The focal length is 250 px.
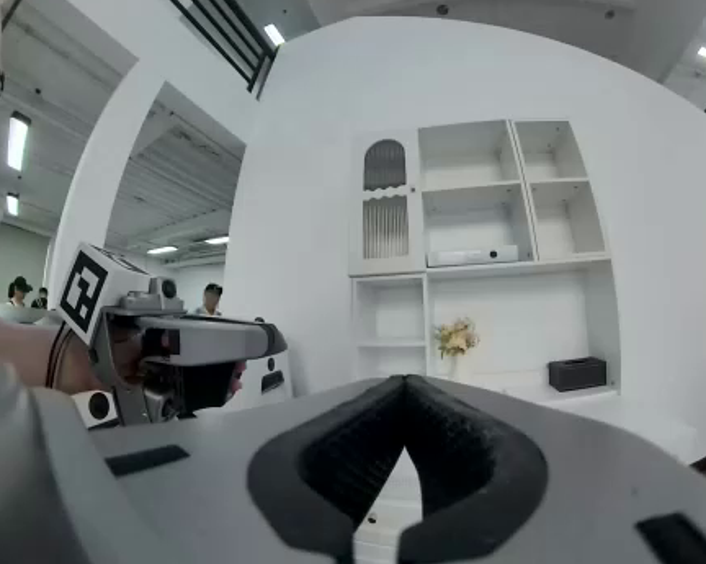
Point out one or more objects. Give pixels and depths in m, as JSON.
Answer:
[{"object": "white wall", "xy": [285, 128], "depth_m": 1.574}]

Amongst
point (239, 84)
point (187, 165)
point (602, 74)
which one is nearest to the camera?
point (602, 74)

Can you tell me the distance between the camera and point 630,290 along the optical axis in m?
0.585

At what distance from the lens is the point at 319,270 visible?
1279 mm

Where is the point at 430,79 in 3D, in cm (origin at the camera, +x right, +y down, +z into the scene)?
(41.0, -121.5, 113.3)

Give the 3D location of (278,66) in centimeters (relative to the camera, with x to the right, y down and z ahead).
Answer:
(-79.7, -194.2, 181.3)

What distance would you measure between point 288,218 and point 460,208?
0.957 meters

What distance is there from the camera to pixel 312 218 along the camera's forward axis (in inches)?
52.69

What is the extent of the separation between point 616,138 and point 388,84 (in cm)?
137.8

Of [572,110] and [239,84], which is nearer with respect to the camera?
[572,110]

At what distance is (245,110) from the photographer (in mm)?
1689

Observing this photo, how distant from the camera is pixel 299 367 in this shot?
127.2 cm

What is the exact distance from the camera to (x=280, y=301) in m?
1.373

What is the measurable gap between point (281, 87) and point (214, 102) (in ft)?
1.924

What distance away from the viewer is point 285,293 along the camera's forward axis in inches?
53.69

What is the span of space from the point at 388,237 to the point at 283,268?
0.716 m

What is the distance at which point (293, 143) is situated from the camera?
1507mm
